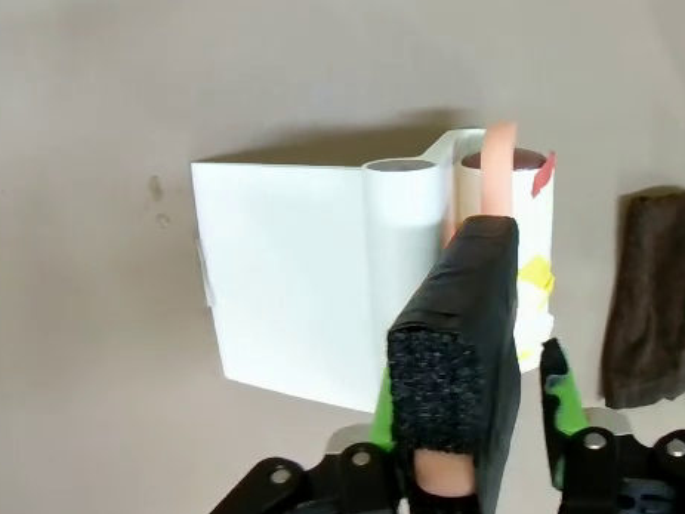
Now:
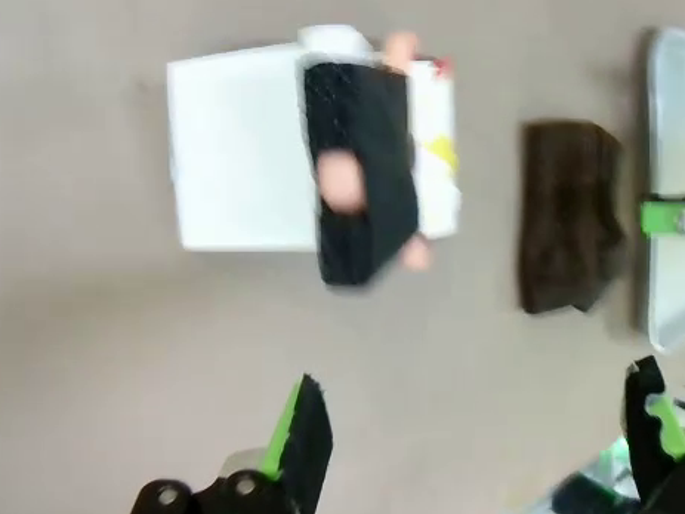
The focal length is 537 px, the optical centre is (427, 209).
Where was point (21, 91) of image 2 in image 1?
[12, 202]
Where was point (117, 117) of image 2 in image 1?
[134, 232]
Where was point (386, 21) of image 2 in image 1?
[478, 88]
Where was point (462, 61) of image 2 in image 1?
[566, 131]
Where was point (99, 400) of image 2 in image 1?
out of view
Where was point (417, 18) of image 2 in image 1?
[516, 81]
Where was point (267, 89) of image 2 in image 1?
[320, 224]
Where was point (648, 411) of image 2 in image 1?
on the gripper
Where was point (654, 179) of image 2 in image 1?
out of view
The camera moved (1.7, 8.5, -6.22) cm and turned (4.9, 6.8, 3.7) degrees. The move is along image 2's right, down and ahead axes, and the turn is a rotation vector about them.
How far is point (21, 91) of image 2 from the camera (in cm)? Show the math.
Match in image 1: (12, 202)
Lens distortion: too large to triangulate
Depth by eye ≈ 21.8 cm
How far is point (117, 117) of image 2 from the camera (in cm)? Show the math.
Match in image 1: (134, 232)
Lens distortion: too large to triangulate
Depth by eye ≈ 25.3 cm
